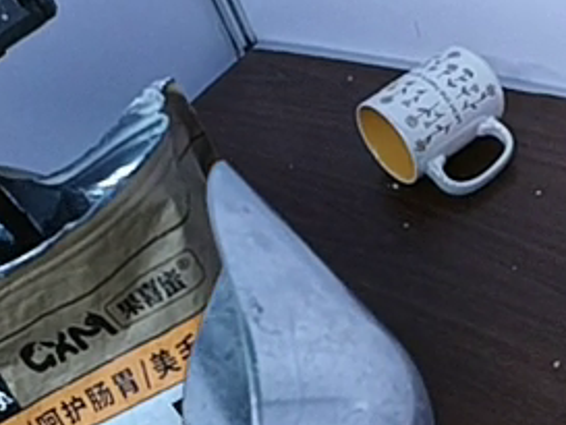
[request] At what distance from the camera does the point at (x=67, y=144) appear? Tell me briefly.
[reply] Around 867 mm.
[request] Find the depth of the point at (x=459, y=193). Tell me briefly.
[reply] 621 mm from the camera.
[request] Camera-to-point at (x=9, y=376) range? Tell me briefly.
[reply] Around 246 mm.
[request] The point at (x=137, y=372) is how far from the camera? Tell me briefly.
[reply] 259 mm.
[request] Can you tell how far the point at (x=9, y=233) is from the camera? Tell me briefly.
[reply] About 307 mm.
